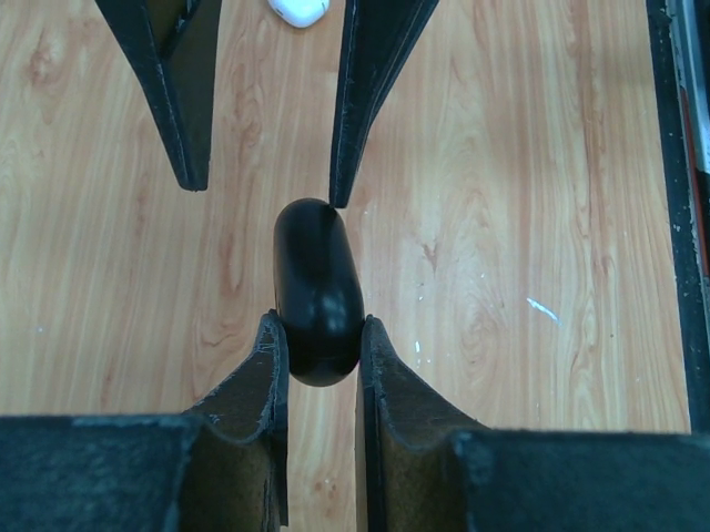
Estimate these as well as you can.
1. Which is nearest the camera out of the point at [661, 133] and the glossy black pill-shaped charging case near [317, 289]?
The glossy black pill-shaped charging case near [317, 289], it seems.
2. what's the real distance the point at [682, 60] to the glossy black pill-shaped charging case near [317, 289]
Use centimeters.
It's about 49.8 cm.
3. Along the viewing direction, how far away is the point at [28, 95] (centimeters)?
Around 40.1 cm.
4. The point at [60, 177]: more than 90 cm from the lens or not? Yes or no?
No.
